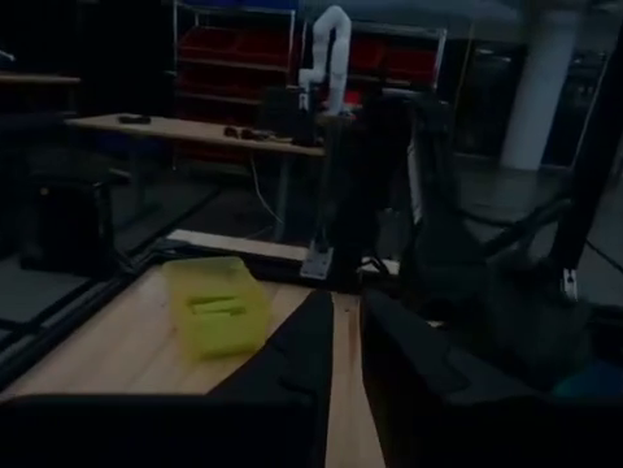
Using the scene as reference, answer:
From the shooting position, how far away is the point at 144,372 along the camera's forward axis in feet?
1.712

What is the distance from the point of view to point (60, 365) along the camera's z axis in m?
0.517

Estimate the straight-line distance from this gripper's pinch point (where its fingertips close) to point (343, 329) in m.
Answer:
0.565

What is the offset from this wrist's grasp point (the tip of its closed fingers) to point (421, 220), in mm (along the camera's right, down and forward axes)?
(88, -32, 266)

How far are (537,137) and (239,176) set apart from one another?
3.521 meters

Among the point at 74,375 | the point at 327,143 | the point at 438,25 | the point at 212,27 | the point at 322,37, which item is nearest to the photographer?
the point at 74,375

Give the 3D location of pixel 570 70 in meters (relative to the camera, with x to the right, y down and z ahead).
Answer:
(2.929, -1.844, 4.746)

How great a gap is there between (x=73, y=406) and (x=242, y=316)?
54.7 centimetres

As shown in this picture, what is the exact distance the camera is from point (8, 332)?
73.70 inches

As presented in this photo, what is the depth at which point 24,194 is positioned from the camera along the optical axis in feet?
7.629

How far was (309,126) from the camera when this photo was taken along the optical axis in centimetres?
283.3

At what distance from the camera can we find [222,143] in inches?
110.26

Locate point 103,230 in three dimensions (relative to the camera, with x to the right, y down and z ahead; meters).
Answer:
(-1.190, -0.018, 2.384)

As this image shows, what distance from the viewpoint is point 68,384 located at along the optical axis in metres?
0.489

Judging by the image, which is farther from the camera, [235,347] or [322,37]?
[322,37]

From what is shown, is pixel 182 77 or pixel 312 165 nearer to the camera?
pixel 312 165

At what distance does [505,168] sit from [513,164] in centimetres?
10.0

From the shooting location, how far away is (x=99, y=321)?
0.614 m

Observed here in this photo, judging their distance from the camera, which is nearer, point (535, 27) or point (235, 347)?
point (235, 347)

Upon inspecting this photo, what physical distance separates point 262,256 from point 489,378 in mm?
792

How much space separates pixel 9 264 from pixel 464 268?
283.7cm

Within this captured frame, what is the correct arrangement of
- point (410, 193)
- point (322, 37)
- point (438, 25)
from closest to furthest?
point (410, 193), point (322, 37), point (438, 25)

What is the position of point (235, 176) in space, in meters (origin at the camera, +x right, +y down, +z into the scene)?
(-0.785, -0.595, 4.341)

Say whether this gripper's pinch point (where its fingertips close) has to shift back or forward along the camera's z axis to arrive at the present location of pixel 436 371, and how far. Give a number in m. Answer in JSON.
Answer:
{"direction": "back", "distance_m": 0.045}

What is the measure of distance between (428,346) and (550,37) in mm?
5726

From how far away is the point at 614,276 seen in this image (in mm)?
3228

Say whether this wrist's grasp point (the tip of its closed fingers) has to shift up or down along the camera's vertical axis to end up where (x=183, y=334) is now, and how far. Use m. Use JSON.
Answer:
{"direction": "down", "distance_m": 0.117}
